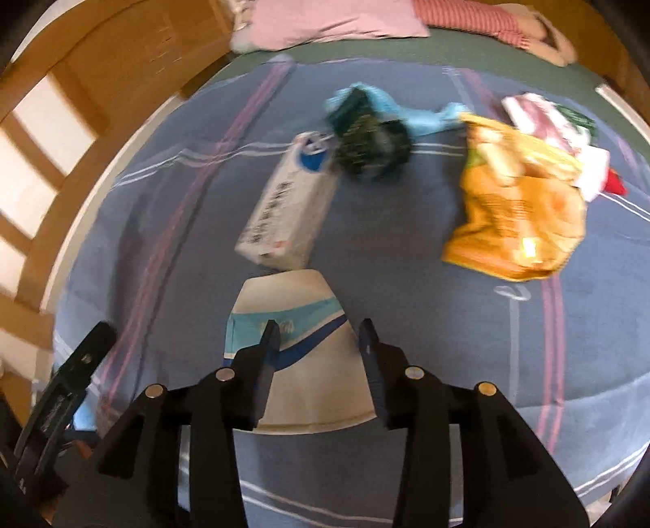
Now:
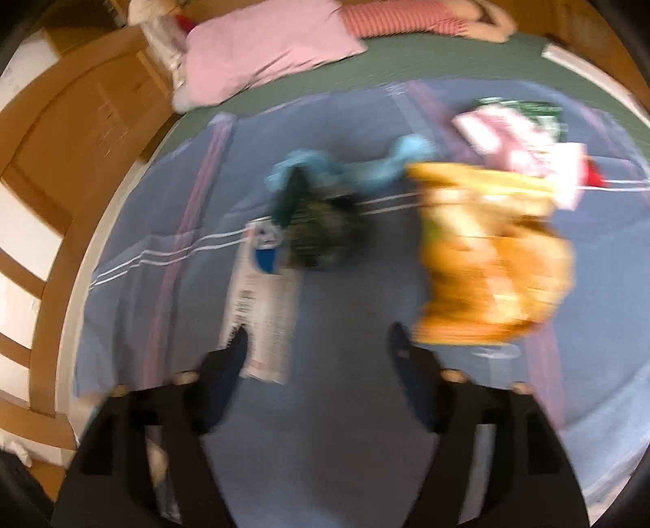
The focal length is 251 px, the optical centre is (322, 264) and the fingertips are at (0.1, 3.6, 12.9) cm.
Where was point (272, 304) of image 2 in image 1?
[308, 196]
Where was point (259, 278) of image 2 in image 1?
[301, 175]
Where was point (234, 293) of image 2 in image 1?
[273, 185]
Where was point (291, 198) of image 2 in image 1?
[351, 112]
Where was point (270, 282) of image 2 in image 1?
[311, 179]
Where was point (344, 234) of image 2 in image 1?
[393, 151]
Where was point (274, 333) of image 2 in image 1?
[303, 220]
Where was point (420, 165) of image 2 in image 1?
[469, 114]
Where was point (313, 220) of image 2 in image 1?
[369, 132]
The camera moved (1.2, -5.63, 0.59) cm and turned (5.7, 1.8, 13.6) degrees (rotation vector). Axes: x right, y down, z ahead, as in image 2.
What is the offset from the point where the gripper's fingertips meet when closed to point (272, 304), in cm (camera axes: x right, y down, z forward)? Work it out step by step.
In image 1: (308, 196)
Lens distortion: small
Corrected for the turn = (308, 196) rotated by (-5.7, -1.8, -13.6) degrees = (288, 228)
Disparity in y = 228 - 304 = -76 px
Pixels from centre = 228 - 264 = -36 px
Depth = (focal length * move down - pixels from centre * move ahead) / disparity = (251 * (-5.63) - (-36) * 0.59) / (-76) = (-1413.13 - (-21.24)) / (-76) = -1391.89 / (-76) = 18.3 cm
Right of the camera = (x - centre x) * depth / focal length = (272 - 322) * 18.3 / 251 = -3.6 cm
Down from the camera = (y - centre y) * depth / focal length = (304 - 264) * 18.3 / 251 = 2.9 cm
Offset = (right, down, depth) - fingertips = (-3.6, 2.9, 18.3) - (0.1, 3.6, 12.9) = (-3.7, -0.7, 5.4) cm
Between the fingers? no
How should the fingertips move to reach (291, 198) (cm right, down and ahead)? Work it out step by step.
In image 1: (351, 112)
Lens distortion: too large to triangulate
Estimated depth: about 16.4 cm
Right of the camera = (x - centre x) * depth / focal length = (291 - 322) * 16.4 / 251 = -2.0 cm
Down from the camera = (y - centre y) * depth / focal length = (198 - 264) * 16.4 / 251 = -4.3 cm
Offset = (right, down, depth) - fingertips = (-2.0, -4.3, 16.4) - (0.1, 3.6, 12.9) = (-2.1, -7.9, 3.5) cm
Between the fingers? no
